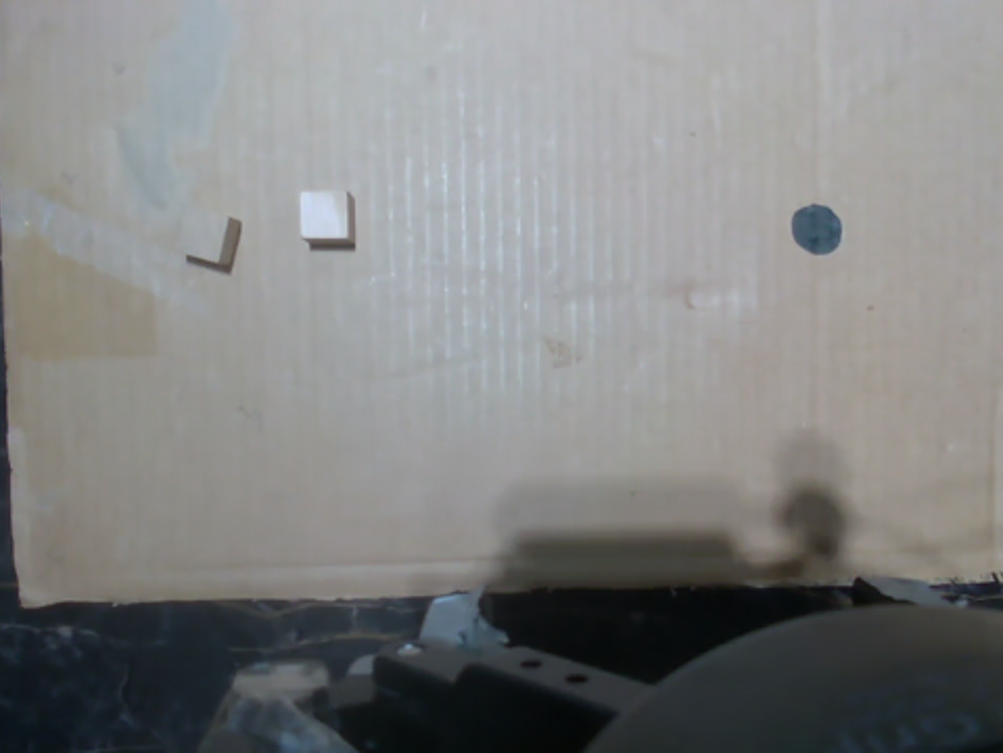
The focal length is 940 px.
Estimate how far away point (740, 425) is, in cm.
41.8
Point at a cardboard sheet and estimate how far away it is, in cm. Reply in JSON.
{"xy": [567, 390], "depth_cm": 41.4}
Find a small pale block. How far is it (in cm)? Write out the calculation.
Location: (327, 206)
Edge pixels: (328, 191), (328, 245)
Size in pixels = 245 − 191 = 54 px
Real size ≈ 2.3 cm
Distance from the camera = focal length × real size ÷ size in pixels = 940 × 2.3 ÷ 54 = 40.0 cm
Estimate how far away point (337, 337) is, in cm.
41.1
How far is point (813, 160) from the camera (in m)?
0.417
